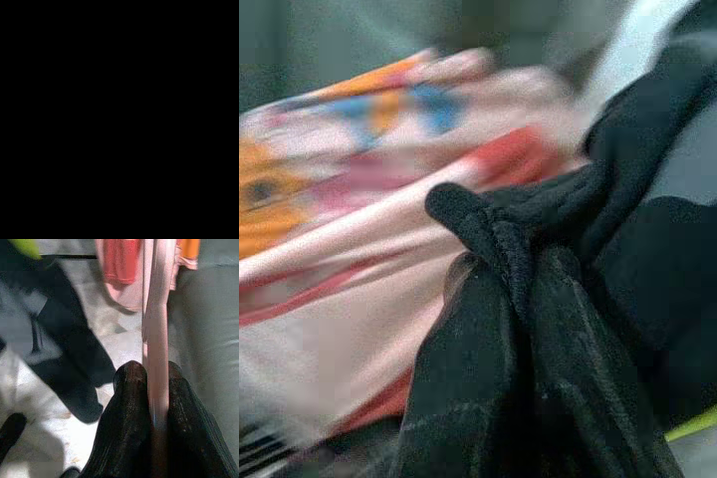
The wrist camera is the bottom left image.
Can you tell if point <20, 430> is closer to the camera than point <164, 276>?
No

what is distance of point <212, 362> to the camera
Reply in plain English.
It's about 40.7 centimetres away.

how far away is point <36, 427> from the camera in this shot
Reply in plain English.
Approximately 69.2 centimetres.

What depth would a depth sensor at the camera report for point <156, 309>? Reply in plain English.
6.7 centimetres, roughly.

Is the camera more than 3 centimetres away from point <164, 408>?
Yes

